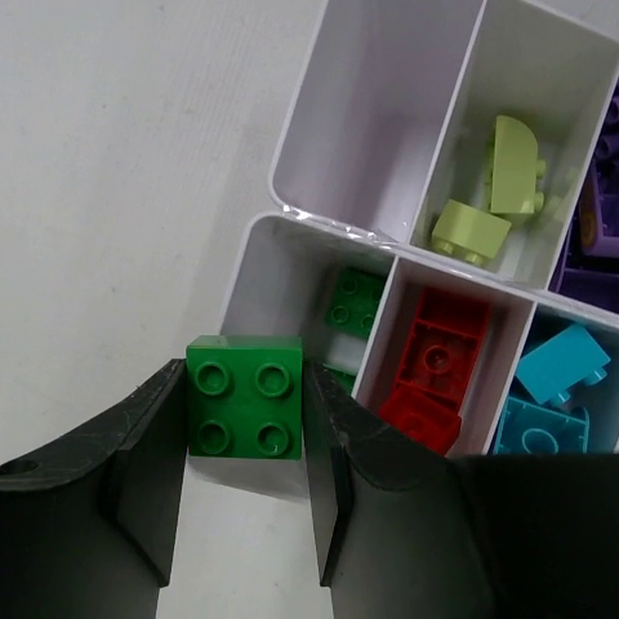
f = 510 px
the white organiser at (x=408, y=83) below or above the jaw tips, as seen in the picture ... above
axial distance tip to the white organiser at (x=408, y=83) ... 161mm
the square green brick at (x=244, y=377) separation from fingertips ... 12mm
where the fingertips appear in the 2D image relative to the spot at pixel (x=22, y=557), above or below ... above
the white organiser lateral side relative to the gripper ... right
